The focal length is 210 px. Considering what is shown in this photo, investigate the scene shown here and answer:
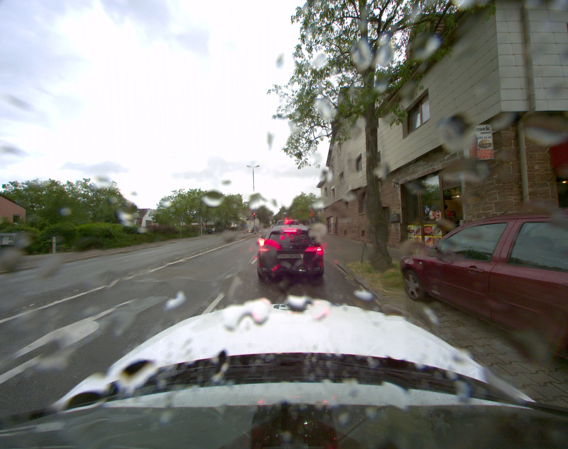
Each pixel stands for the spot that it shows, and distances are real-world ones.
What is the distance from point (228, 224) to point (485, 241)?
197ft

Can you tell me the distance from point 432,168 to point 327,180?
16.1 m

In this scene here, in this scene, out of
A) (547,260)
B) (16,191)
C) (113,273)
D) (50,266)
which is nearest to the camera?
(547,260)

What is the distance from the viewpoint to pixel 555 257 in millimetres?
2073

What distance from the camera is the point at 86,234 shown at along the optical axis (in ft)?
54.4

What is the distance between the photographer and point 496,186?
5.41m

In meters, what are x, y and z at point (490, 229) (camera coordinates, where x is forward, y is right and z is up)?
(2.41, 2.29, -0.07)

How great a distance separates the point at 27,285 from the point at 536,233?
10.7 m

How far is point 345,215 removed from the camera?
62.4 feet

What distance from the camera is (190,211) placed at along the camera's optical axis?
58.0 meters

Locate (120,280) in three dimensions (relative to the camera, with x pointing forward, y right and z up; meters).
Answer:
(5.99, -4.71, -1.60)

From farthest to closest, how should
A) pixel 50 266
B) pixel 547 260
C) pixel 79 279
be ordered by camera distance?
pixel 50 266 > pixel 79 279 > pixel 547 260

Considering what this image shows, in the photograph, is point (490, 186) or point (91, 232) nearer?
point (490, 186)

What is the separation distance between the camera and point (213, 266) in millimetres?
7934

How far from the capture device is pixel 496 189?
5416mm

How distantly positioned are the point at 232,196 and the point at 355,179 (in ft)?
162

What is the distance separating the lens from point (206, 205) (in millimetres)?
56072

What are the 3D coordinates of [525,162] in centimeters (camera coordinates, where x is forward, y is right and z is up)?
(529, 592, 149)

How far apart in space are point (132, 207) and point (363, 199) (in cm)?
4432

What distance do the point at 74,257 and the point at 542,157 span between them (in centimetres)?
2111

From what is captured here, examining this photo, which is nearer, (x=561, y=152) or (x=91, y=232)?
(x=561, y=152)

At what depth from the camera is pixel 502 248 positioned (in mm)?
2341

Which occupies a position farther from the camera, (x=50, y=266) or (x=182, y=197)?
(x=182, y=197)
